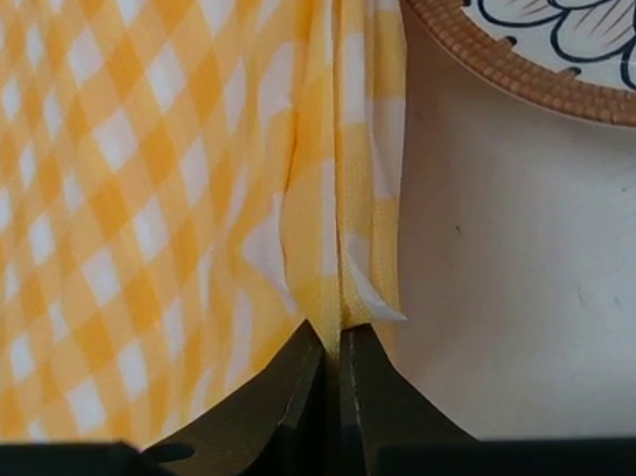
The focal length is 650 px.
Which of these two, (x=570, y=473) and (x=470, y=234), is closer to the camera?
(x=570, y=473)

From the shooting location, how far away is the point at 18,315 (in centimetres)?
42.2

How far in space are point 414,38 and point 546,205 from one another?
7.8 cm

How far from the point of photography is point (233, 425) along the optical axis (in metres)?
0.083

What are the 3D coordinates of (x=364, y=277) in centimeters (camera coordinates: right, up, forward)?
(1.0, -0.9, 14.1)

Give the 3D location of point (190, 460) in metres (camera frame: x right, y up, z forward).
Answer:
(-0.014, -0.024, 0.070)

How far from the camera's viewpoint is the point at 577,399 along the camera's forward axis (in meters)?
0.193

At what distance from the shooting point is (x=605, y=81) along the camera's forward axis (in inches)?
6.31

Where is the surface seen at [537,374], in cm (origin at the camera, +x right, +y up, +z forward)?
(6.9, -4.3, 20.1)

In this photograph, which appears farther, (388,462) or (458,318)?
(458,318)

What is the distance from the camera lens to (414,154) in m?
0.232

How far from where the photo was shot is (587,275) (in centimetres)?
19.1

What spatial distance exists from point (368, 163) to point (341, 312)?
3.5 cm

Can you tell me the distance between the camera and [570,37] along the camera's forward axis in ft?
0.569

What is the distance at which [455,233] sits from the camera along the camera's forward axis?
22.1 cm

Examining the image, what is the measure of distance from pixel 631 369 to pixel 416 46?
0.130 metres

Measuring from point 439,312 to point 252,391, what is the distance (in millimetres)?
138

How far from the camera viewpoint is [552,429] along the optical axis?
19.8 cm

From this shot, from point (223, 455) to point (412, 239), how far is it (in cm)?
16.8
